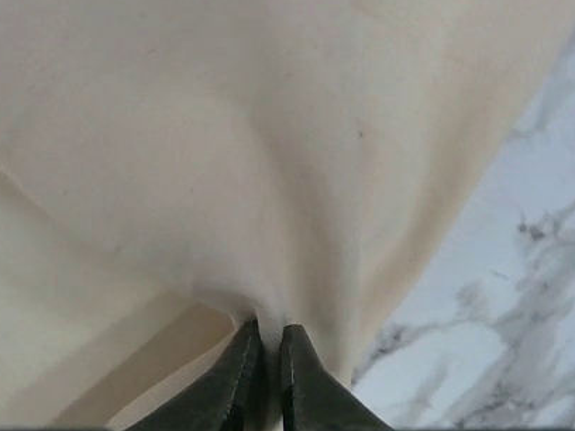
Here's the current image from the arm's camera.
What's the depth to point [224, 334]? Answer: 17.3 centimeters
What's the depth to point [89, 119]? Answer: 14.4 centimeters
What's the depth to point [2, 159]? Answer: 13.9 centimeters
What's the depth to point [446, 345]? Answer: 21.8 centimeters
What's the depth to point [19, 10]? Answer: 13.3 centimeters
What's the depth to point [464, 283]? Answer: 21.2 centimeters
